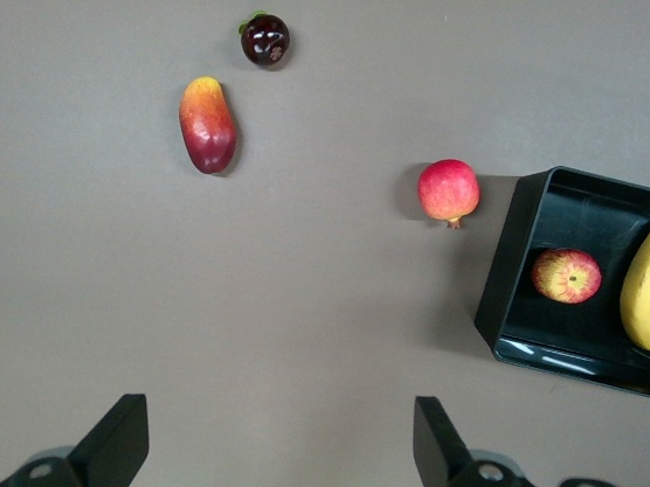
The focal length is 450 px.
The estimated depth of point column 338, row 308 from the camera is 64.8 cm.
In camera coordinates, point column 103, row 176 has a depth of 62.1 cm.
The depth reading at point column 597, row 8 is 59.5 cm.
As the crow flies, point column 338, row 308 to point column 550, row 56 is 43.9 cm.
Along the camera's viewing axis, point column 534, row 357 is 64.8 cm out.
